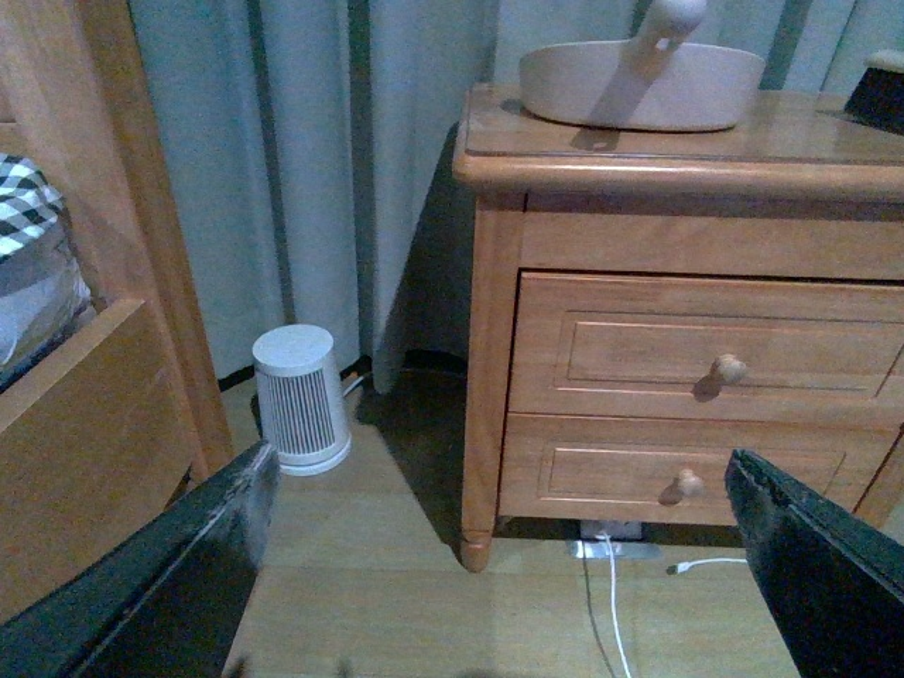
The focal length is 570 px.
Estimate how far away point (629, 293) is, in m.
0.455
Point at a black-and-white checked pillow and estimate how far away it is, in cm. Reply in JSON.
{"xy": [28, 212], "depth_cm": 36.9}
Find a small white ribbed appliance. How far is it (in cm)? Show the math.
Location: (300, 400)
Edges: (291, 326), (312, 475)
Apparent span = sqrt((312 - 291)^2 + (475 - 326)^2) = 150 px
True span: about 22.5 cm
Distance from the camera = focal length * true span / apparent span = 570 * 22.5 / 150 = 85.5 cm
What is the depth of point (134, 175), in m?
0.424
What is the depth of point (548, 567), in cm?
69.3
